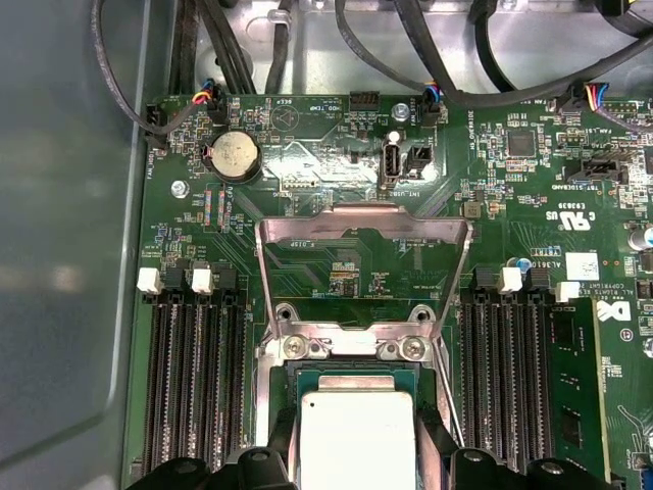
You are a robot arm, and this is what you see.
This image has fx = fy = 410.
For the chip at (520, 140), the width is 1.1 cm.
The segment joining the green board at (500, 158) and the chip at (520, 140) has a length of 1.2 cm.
